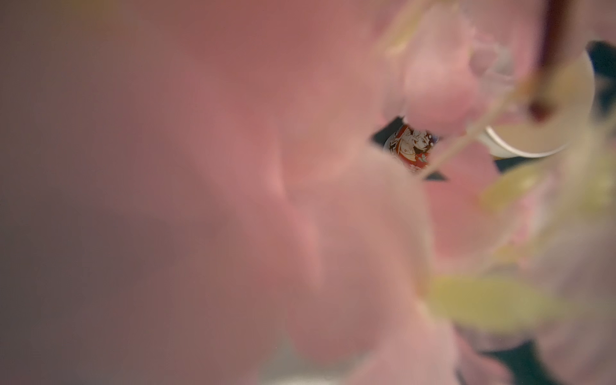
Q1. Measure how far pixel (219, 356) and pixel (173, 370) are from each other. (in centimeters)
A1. 2.1 cm.

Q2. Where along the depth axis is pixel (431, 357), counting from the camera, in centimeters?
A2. 10.3 cm.

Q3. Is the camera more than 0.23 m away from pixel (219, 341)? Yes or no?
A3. No.

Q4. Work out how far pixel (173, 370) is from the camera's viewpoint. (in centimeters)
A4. 9.3 cm.

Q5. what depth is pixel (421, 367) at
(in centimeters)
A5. 6.8 cm.

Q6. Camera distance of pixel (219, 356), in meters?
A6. 0.094 m.

